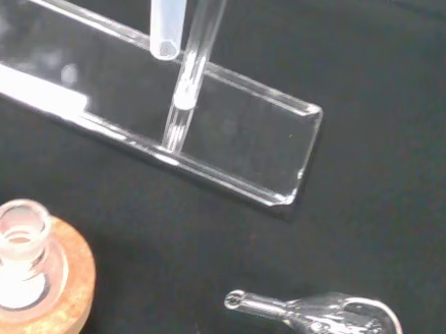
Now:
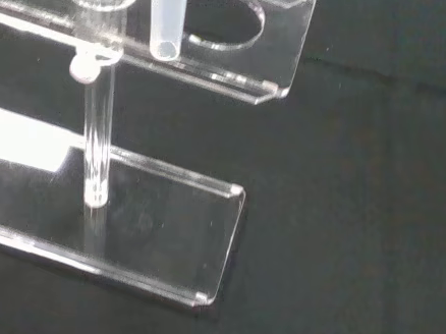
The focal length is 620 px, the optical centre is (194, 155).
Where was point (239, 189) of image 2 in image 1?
[317, 109]
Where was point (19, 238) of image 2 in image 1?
[113, 128]
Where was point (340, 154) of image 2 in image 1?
[411, 88]
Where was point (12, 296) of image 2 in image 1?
[109, 178]
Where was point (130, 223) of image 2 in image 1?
[214, 127]
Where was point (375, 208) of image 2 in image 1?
[441, 139]
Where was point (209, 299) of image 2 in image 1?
[286, 202]
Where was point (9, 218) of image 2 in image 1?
[104, 110]
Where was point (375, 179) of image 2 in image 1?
[442, 114]
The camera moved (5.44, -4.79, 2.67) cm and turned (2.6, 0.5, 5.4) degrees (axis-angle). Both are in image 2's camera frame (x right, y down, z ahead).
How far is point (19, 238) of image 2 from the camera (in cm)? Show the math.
Same point in image 1: (113, 128)
Lens distortion: small
With the camera's turn undone = (113, 128) rotated by (-2.6, -0.5, -5.4) degrees = (107, 164)
Parallax in x = 107 − 19 = 88 px
Pixels from centre = 107 − 194 = -87 px
Depth = (focal length × move right − pixels from centre × move ahead) ÷ parallax = (620 × 5.44 − (-87) × 2.67) ÷ 88 = (3372.8 − (-232.29)) ÷ 88 = 3605.09 ÷ 88 = 41.0 cm
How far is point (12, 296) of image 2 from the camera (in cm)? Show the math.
Same point in image 1: (109, 178)
Lens distortion: small
With the camera's turn undone = (109, 178) rotated by (-2.6, -0.5, -5.4) degrees = (107, 214)
Parallax in x = 107 − 12 = 95 px
Pixels from centre = 107 − 194 = -87 px
Depth = (focal length × move right − pixels from centre × move ahead) ÷ parallax = (620 × 5.44 − (-87) × 2.67) ÷ 95 = (3372.8 − (-232.29)) ÷ 95 = 3605.09 ÷ 95 = 37.9 cm
